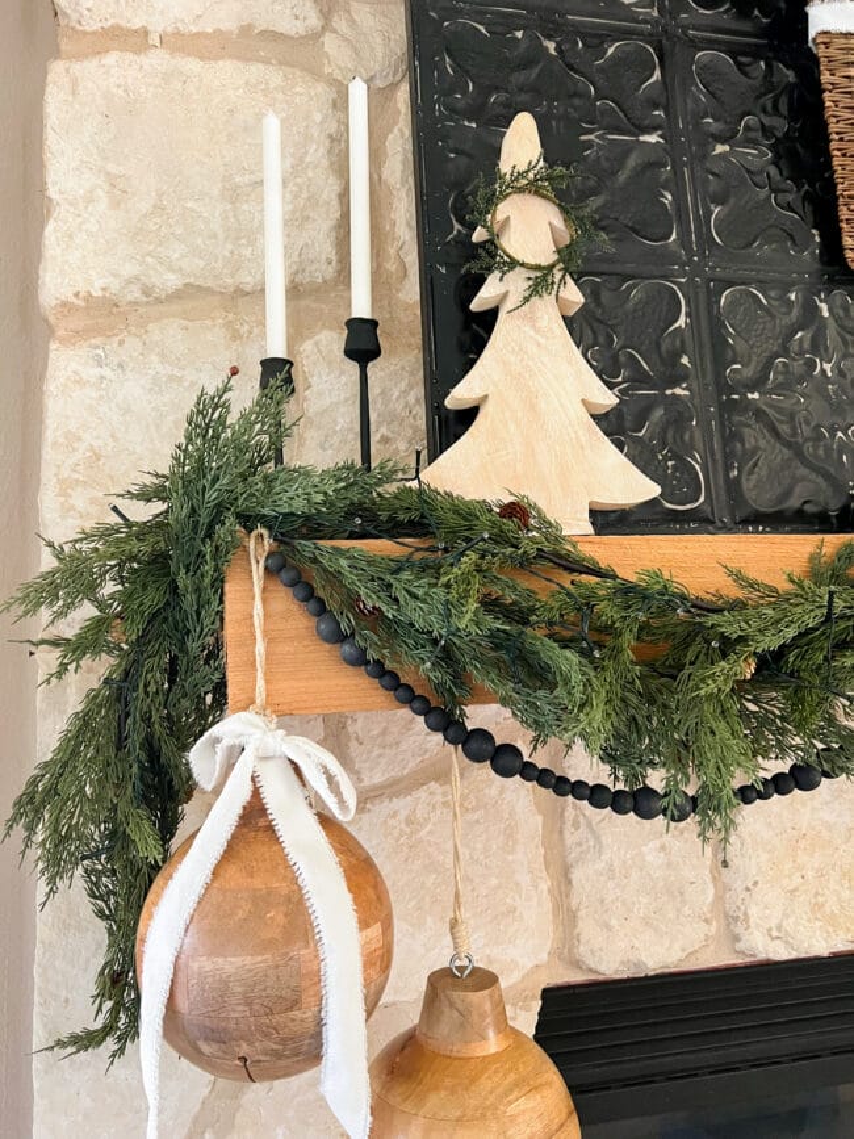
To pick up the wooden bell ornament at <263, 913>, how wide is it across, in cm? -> That'd be about 20 centimetres.
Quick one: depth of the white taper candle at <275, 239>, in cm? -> Maybe 126 centimetres.
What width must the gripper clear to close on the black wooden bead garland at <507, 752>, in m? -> Around 0.03 metres, I'd say.
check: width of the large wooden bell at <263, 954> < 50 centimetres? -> Yes
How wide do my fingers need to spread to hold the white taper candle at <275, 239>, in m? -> About 0.02 metres across.
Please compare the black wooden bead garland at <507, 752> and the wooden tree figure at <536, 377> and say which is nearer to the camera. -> The black wooden bead garland is nearer.
